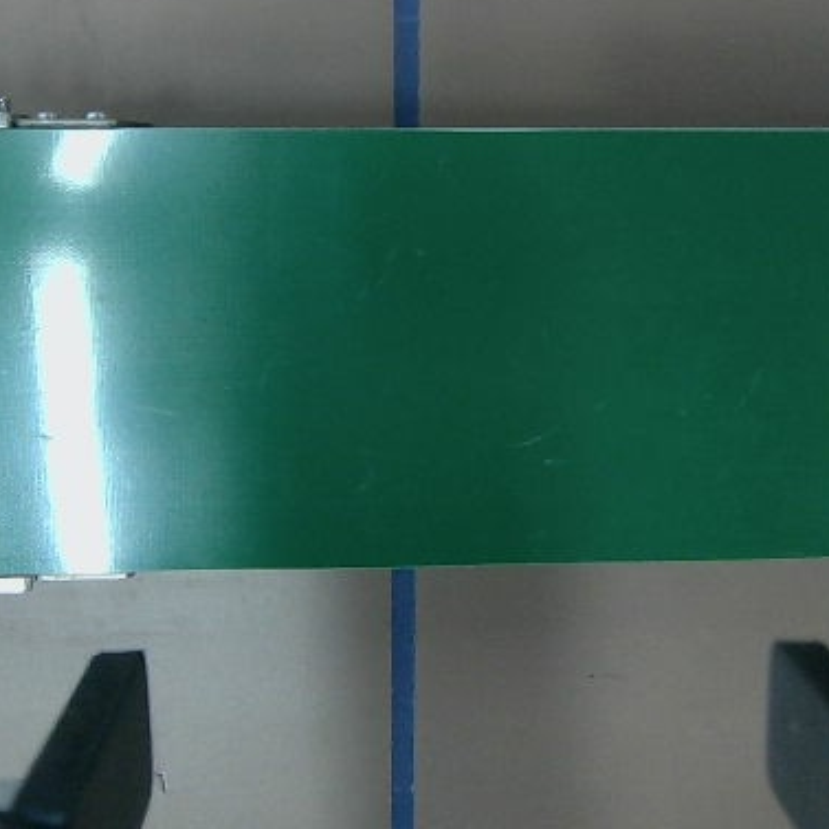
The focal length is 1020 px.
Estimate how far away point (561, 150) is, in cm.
34.1
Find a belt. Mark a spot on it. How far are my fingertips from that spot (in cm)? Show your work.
Where the fingertips would meet: at (449, 670), depth ≈ 16.0 cm
Belt: at (432, 348), depth ≈ 34.7 cm
Ahead = object depth - fingertip depth = 34.7 - 16.0 = 18.7 cm
Right of the fingertips ≈ 0.8 cm
Down from the fingertips ≈ -4.2 cm
Distance = sqrt(ahead^2 + right^2 + down^2) = sqrt(18.7^2 + 0.8^2 + (-4.2)^2) = 19.2 cm
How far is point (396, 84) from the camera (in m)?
0.401
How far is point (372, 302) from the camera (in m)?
0.344
